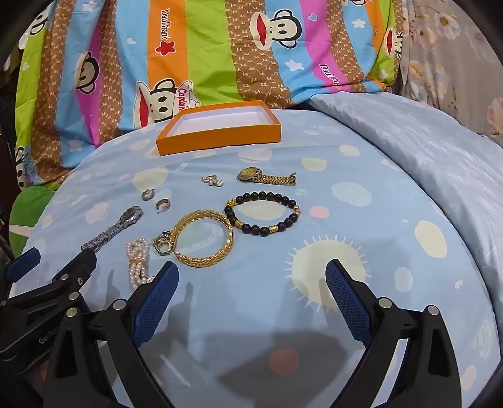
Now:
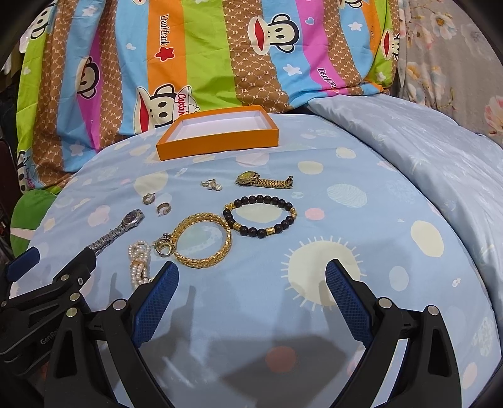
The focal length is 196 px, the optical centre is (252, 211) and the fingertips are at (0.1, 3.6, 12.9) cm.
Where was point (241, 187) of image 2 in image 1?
[243, 183]
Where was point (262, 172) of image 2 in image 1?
[264, 168]
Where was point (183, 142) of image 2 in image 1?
[184, 137]
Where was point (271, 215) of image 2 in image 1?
[274, 212]
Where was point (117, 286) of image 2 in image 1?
[114, 283]
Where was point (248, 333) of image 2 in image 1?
[251, 336]
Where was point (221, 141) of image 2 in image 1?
[222, 136]
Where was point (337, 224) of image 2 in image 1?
[341, 222]
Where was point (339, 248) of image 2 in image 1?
[343, 247]
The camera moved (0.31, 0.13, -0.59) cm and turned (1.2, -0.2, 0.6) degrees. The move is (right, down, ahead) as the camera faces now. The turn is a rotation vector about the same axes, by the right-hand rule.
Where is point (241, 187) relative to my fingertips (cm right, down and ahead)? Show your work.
In image 1: (243, 183)
Lens distortion: small
With the camera's turn undone = (243, 183) rotated by (-1.2, 0.2, -0.6) degrees = (243, 187)
Parallax in x = 243 - 241 = 2 px, too small to triangulate
Depth ≈ 23.2 cm
Right of the camera = (x - centre x) * depth / focal length = (241 - 252) * 23.2 / 196 = -1.3 cm
Down from the camera = (y - centre y) * depth / focal length = (187 - 211) * 23.2 / 196 = -2.8 cm
From the fingertips = (right, down, depth) - fingertips = (-1.3, -2.8, 23.2) - (0.1, 3.6, 12.9) = (-1.4, -6.4, 10.3) cm
Between the fingers? no
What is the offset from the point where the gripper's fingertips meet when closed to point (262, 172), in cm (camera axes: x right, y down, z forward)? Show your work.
In image 1: (264, 168)
Lens distortion: small
With the camera's turn undone = (264, 168) rotated by (-1.2, 0.2, -0.6) degrees = (264, 172)
Parallax in x = 264 - 262 = 2 px, too small to triangulate
Depth ≈ 25.4 cm
Right of the camera = (x - centre x) * depth / focal length = (262 - 252) * 25.4 / 196 = 1.3 cm
Down from the camera = (y - centre y) * depth / focal length = (172 - 211) * 25.4 / 196 = -5.1 cm
From the fingertips = (right, down, depth) - fingertips = (1.3, -5.1, 25.4) - (0.1, 3.6, 12.9) = (1.2, -8.7, 12.5) cm
Between the fingers? no
